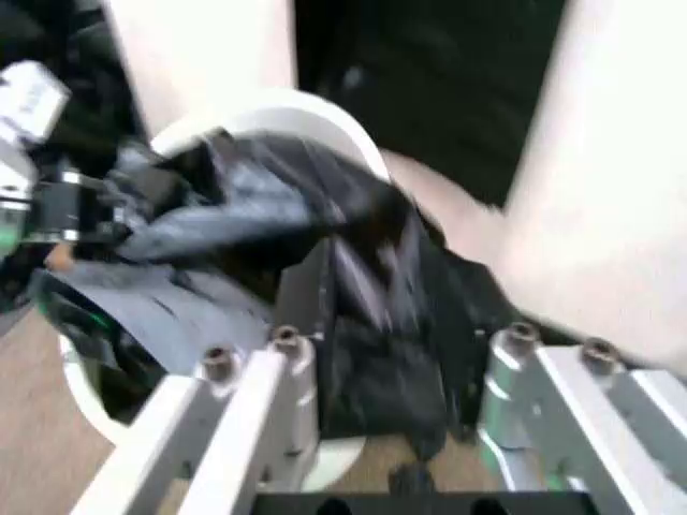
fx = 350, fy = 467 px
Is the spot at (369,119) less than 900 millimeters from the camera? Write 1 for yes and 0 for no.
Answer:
1
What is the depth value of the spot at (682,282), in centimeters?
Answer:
43.5
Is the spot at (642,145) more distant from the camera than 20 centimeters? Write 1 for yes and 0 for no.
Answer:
1
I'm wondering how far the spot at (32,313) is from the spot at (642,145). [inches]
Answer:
39.6
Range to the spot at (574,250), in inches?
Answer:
19.1
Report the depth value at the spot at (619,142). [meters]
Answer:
0.390
